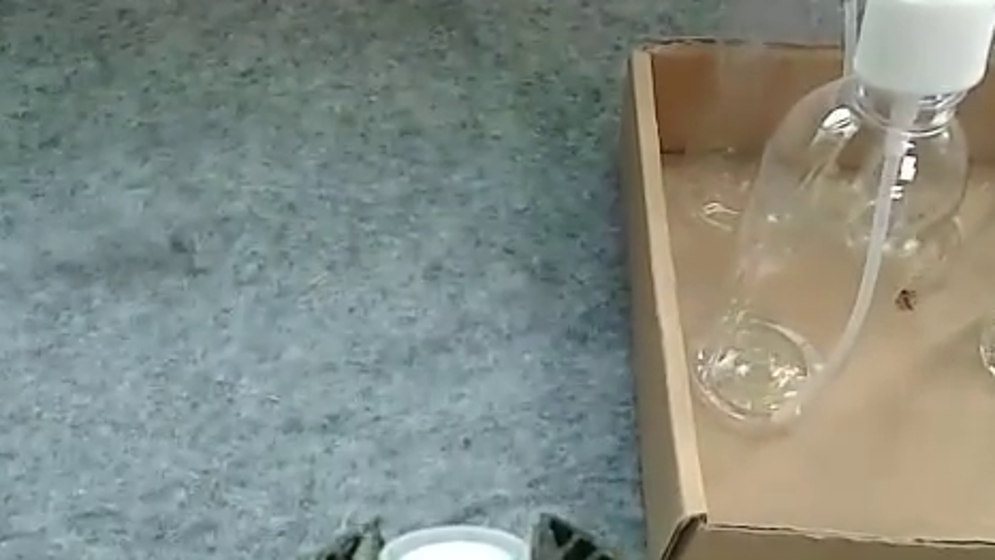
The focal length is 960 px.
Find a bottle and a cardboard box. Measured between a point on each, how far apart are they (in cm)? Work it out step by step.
Bottle: at (861, 180), depth ≈ 19.7 cm
Cardboard box: at (917, 484), depth ≈ 25.5 cm
Difference across the image ≈ 7.7 cm
Depth difference = 25.5 - 19.7 = 5.8 cm
Straight-line distance = sqrt(difference across the image^2 + depth difference^2) = sqrt(7.7^2 + 5.8^2) = 9.6 cm
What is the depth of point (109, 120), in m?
0.320
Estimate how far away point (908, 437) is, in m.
0.262
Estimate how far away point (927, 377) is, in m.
0.271
